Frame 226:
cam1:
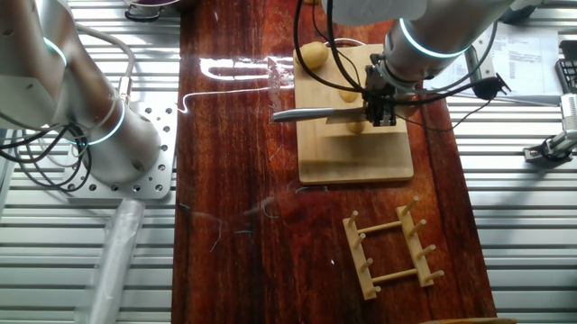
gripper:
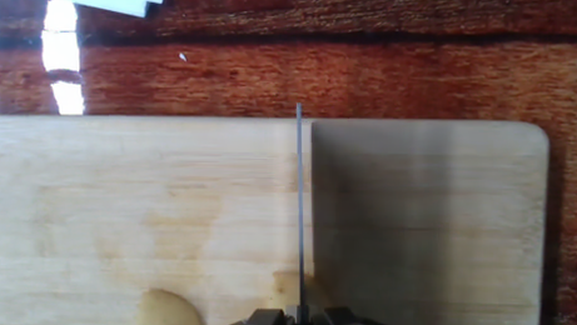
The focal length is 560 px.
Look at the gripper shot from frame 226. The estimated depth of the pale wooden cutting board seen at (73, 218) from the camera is 0.319 m.
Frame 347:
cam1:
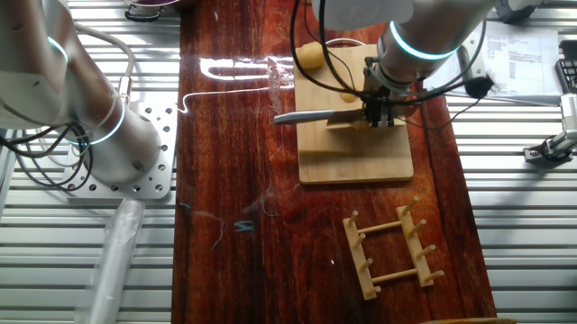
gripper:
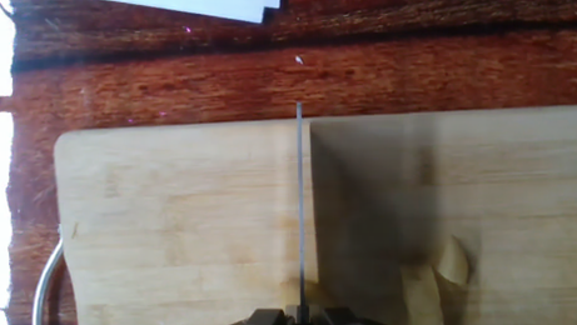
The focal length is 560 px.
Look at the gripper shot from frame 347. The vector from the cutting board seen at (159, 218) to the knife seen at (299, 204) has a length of 0.080 m.
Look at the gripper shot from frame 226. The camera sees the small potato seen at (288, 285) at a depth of 0.305 m.
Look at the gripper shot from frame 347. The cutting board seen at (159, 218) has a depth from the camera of 0.318 m.
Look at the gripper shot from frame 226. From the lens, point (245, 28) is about 0.316 m away.
